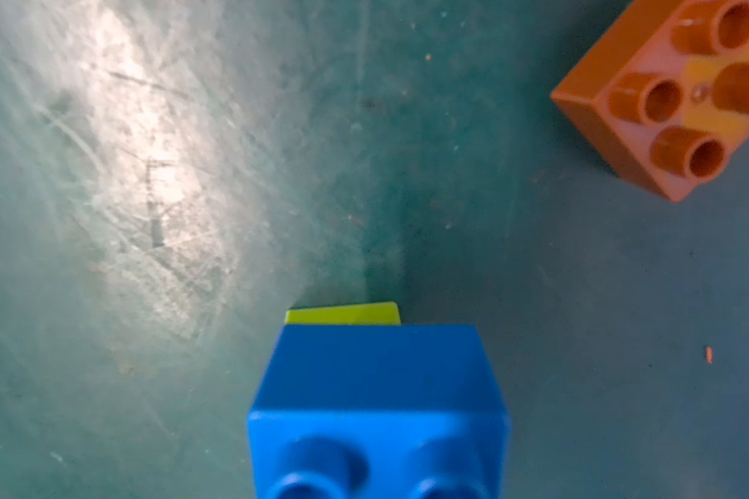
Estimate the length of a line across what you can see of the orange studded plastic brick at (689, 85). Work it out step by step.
Physical size ~ 3.6 cm
Edge pixels: (623, 13), (742, 142)
Size in pixels = sqrt((742 - 623)**2 + (142 - 13)**2) = 176 px
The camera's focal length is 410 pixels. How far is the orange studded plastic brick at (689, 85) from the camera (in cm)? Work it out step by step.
Depth = focal length * physical size / size in pixels = 410 * 3.6 / 176 = 8.4 cm
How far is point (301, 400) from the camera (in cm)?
6.4
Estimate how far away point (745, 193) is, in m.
0.111
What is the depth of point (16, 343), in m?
0.114
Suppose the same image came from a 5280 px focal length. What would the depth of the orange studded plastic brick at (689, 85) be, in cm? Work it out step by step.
Depth = focal length * physical size / size in pixels = 5280 * 3.6 / 176 = 108.0 cm
